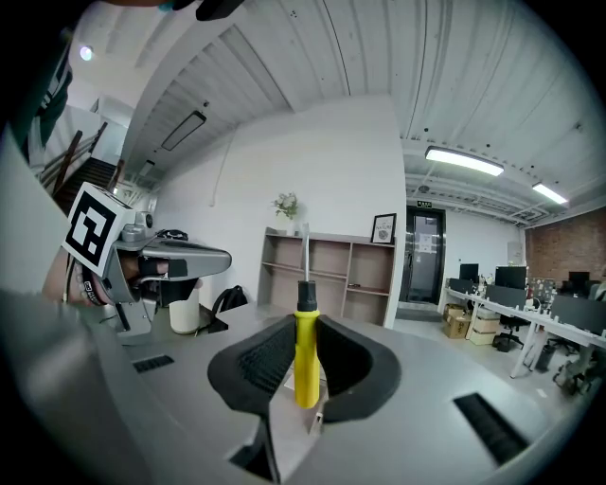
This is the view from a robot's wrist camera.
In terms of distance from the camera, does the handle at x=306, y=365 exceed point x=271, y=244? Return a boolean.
False
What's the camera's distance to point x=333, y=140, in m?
I'd estimate 1.128 metres.
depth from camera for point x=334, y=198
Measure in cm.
Close to 107.0 centimetres.
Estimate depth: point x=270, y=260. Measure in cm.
That's 114.6 centimetres.
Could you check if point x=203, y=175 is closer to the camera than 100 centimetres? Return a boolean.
False
